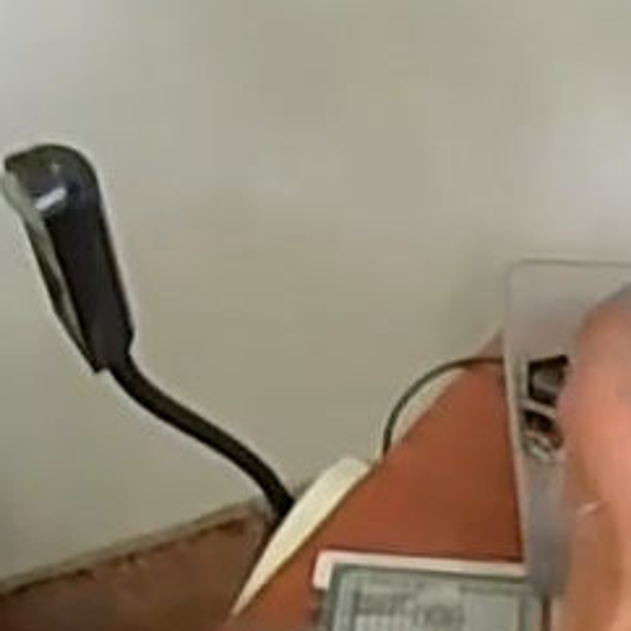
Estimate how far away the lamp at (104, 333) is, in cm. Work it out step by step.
Edge pixels: (42, 143), (273, 520)
Physical size ~ 13.4 cm
Apparent size = sqrt((273 - 42)**2 + (520 - 143)**2) = 442 px
Focal length ~ 1570 px
Distance from the camera = focal length * physical size / apparent size = 1570 * 13.4 / 442 = 47.6 cm
